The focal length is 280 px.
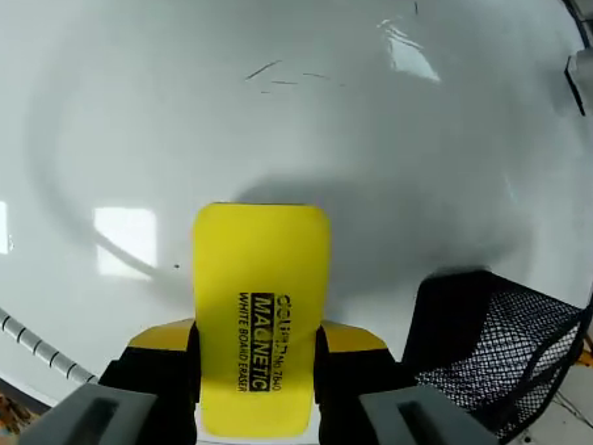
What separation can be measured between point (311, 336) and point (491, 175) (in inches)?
6.71

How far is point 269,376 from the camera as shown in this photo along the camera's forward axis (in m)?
0.091

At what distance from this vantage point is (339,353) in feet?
0.256

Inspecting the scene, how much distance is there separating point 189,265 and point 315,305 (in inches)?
3.11

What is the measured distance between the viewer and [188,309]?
0.467 feet

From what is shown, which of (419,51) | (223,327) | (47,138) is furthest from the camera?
(419,51)

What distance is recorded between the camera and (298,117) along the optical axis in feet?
0.453

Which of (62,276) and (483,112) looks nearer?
(62,276)

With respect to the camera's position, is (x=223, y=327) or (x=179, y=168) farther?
(x=179, y=168)

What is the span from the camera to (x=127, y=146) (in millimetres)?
126

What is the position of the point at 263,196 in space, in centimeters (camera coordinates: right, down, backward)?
(-1.7, -1.3, -14.1)

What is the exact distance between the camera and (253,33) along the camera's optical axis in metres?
0.128

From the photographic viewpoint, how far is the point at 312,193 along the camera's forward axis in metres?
0.144

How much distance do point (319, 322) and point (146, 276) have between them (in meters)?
0.101

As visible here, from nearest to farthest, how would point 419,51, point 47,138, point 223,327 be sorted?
1. point 223,327
2. point 47,138
3. point 419,51

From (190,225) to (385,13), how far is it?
180 millimetres

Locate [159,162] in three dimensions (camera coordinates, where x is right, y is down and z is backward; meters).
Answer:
(-0.071, -0.031, -0.130)

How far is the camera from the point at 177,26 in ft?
0.393

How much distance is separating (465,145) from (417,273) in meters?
0.090

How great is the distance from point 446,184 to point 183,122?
6.32 inches

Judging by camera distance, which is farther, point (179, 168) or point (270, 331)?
point (179, 168)

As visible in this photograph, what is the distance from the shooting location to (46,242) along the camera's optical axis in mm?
123

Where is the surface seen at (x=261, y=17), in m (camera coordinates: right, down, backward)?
(-0.016, -0.118, -0.127)
